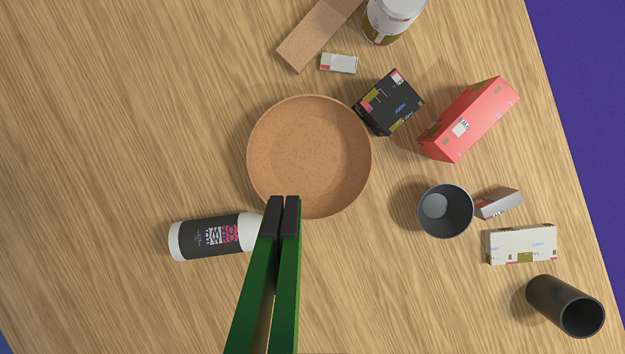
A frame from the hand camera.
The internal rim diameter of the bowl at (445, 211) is 8 centimetres.
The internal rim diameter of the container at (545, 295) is 6 centimetres.
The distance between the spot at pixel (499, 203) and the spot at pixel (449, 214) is 7 centimetres.
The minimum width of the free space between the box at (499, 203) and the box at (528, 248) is 3 centimetres.
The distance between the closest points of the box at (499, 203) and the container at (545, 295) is 14 centimetres.
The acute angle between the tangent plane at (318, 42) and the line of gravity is 89 deg.
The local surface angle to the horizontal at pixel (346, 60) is 0 deg.
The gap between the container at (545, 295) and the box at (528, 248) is 3 centimetres.
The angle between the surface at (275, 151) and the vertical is 90 deg.
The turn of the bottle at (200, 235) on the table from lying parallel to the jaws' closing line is 8 deg.
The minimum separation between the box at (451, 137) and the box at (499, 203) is 9 centimetres.
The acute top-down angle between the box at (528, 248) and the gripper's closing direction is 6 deg.
